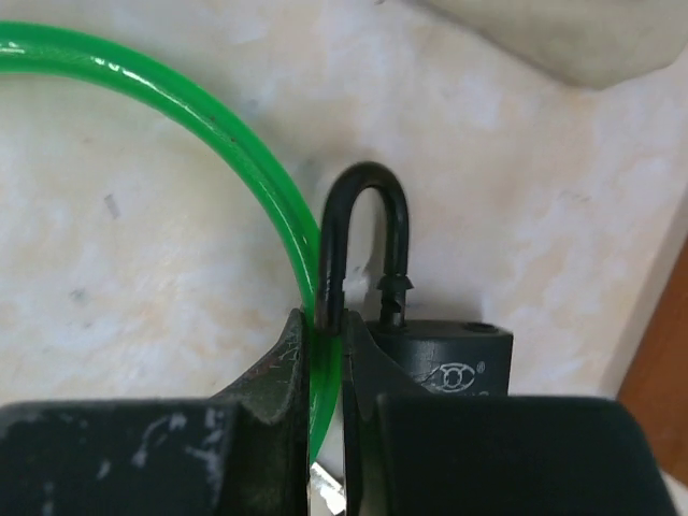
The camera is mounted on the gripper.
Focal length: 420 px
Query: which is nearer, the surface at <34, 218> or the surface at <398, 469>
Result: the surface at <398, 469>
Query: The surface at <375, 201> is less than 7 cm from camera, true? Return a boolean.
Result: false
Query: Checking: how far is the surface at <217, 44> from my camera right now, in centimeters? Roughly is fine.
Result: approximately 13 cm
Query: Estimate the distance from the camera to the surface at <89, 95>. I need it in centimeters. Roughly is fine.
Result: approximately 13 cm
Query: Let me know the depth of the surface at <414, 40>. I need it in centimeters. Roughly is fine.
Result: approximately 14 cm
